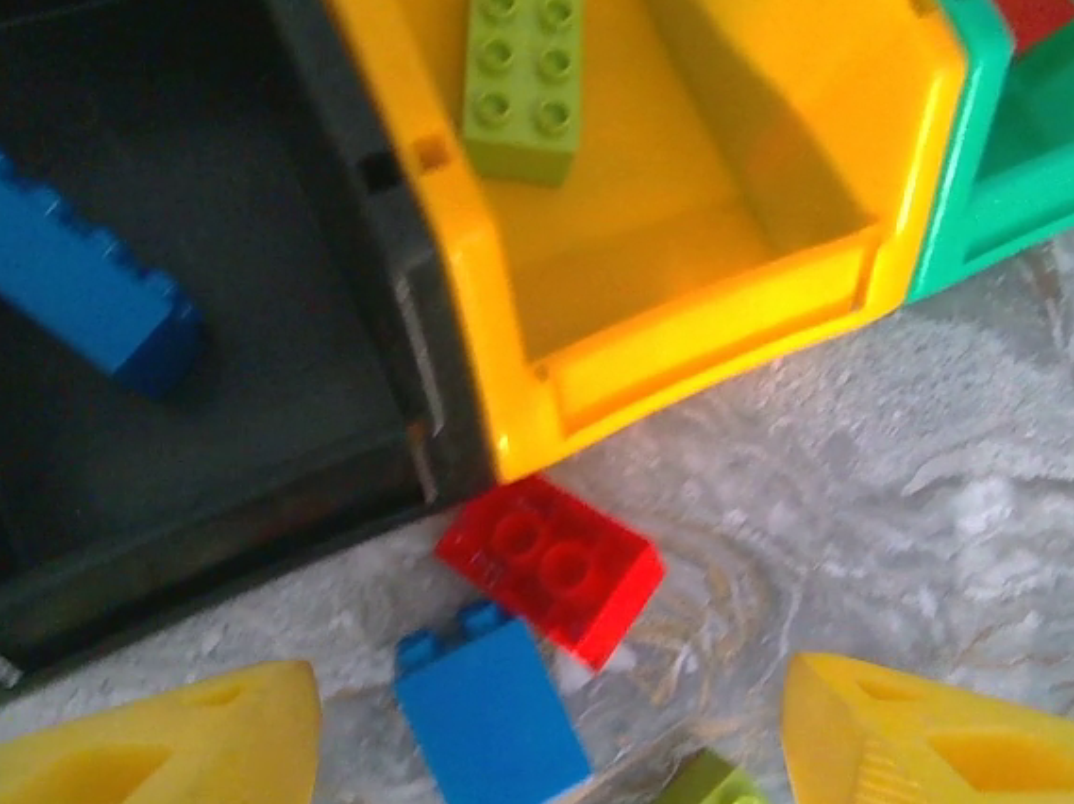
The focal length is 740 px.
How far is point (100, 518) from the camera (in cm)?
18.1
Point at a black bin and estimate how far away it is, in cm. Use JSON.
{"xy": [263, 363], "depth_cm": 19.5}
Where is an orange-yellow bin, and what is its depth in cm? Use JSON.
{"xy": [716, 335], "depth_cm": 17.9}
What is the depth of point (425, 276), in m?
0.130
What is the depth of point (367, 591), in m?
0.192
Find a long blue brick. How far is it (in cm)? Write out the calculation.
Location: (55, 278)
Edges: (14, 308), (81, 217)
Apparent size = sqrt((81 - 14)^2 + (308 - 217)^2) = 113 px
Real size ≈ 2.5 cm
Depth = focal length * real size / apparent size = 740 * 2.5 / 113 = 16.4 cm
